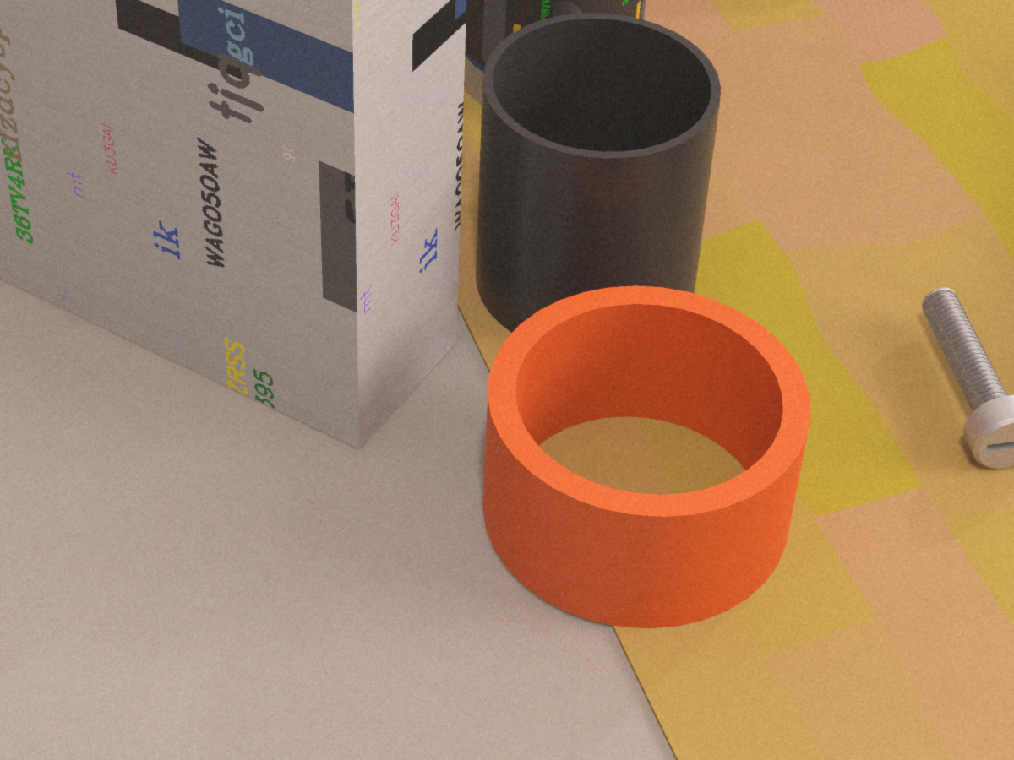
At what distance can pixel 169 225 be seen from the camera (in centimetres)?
64.5

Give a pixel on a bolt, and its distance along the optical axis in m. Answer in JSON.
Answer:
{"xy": [973, 381], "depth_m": 0.671}

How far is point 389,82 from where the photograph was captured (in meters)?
0.582

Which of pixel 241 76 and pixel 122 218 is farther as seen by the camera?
pixel 122 218

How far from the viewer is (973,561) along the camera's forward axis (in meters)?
0.639

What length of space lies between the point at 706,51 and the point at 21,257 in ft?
0.891

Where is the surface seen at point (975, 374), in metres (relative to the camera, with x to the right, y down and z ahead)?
(0.145, -0.002, 0.672)

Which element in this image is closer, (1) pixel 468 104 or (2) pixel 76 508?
(2) pixel 76 508

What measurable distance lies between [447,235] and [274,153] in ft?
0.252

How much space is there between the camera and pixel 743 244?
0.736 metres

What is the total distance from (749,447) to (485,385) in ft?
0.289

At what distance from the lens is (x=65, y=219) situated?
671 millimetres

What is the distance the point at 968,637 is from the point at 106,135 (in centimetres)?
28.9

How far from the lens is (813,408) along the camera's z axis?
2.235 ft

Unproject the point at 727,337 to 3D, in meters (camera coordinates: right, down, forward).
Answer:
(0.065, -0.013, 0.638)

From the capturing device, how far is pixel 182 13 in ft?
1.914

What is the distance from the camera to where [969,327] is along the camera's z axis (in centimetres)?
68.8

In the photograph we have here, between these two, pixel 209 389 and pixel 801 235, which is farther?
pixel 801 235
